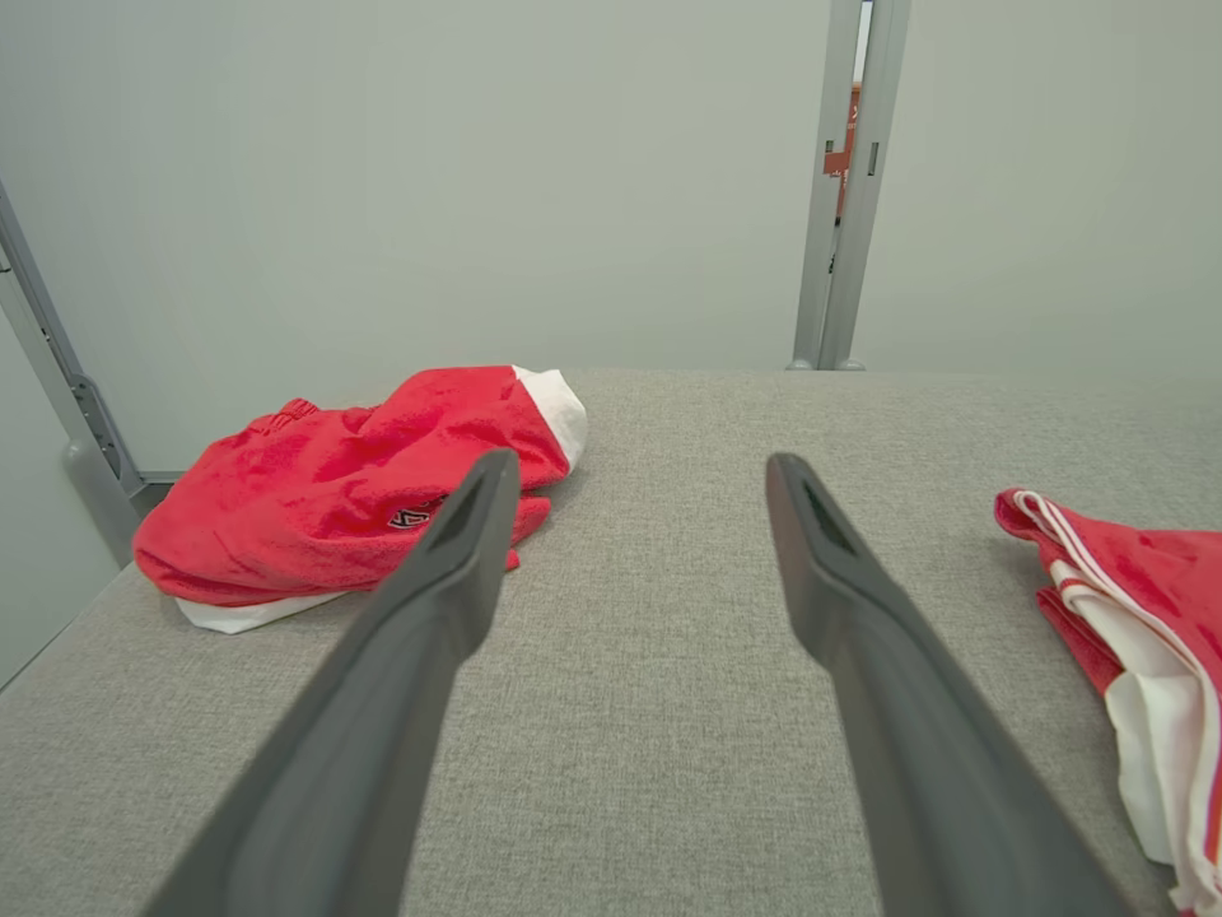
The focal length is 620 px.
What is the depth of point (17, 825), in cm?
20.0
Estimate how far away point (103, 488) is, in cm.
65.7
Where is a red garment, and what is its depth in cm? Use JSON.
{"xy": [292, 517], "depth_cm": 25.5}
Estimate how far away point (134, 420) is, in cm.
86.6
